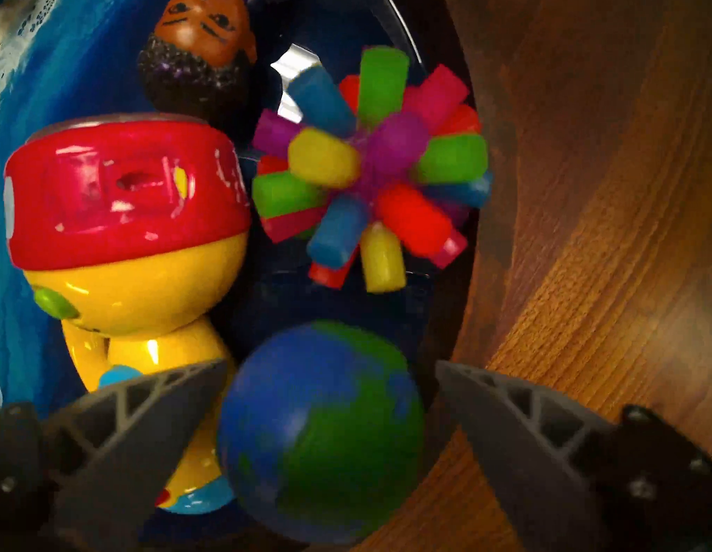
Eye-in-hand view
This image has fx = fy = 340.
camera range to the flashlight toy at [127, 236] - 7.4 cm.
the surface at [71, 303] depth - 7.7 cm.
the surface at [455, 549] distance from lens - 18.6 cm.
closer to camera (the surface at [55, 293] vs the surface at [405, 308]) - The surface at [55, 293].
